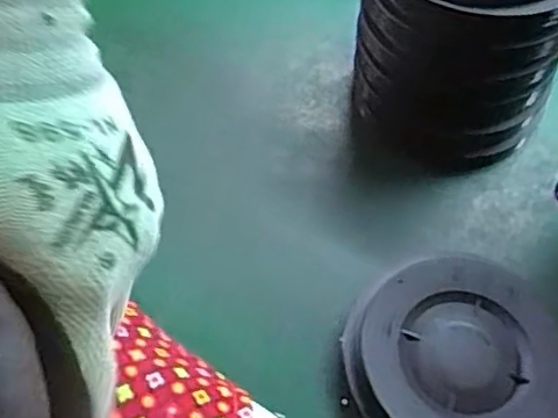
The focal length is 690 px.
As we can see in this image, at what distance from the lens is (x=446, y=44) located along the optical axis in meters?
0.39

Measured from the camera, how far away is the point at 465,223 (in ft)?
1.46

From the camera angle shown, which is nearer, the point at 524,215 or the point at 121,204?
the point at 121,204

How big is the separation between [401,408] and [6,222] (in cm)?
26.3

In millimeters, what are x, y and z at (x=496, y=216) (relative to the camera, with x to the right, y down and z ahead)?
(136, 4, 448)

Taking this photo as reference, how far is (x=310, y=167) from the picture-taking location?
0.46m

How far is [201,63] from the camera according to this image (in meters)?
0.49

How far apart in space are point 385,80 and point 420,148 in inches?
2.05

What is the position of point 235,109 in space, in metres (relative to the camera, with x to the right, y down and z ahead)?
(-0.030, -0.069, 0.475)

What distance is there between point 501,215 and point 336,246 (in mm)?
107

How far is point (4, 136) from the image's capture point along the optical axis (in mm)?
168

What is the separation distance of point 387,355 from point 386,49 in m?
0.18

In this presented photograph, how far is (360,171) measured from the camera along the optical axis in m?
0.46

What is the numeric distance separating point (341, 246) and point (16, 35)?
28.5 centimetres

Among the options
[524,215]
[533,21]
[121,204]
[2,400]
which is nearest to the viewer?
[2,400]

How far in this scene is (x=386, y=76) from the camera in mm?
431

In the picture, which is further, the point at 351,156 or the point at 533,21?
the point at 351,156

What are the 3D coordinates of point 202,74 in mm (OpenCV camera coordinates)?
(-54, -96, 483)

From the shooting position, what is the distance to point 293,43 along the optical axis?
1.660ft

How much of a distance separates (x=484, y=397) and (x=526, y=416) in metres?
0.02

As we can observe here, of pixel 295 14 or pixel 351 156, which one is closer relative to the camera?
pixel 351 156

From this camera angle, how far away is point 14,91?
0.574ft

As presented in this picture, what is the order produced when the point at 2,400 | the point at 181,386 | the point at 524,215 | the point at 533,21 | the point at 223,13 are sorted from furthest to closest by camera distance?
the point at 223,13 > the point at 524,215 > the point at 533,21 > the point at 181,386 > the point at 2,400
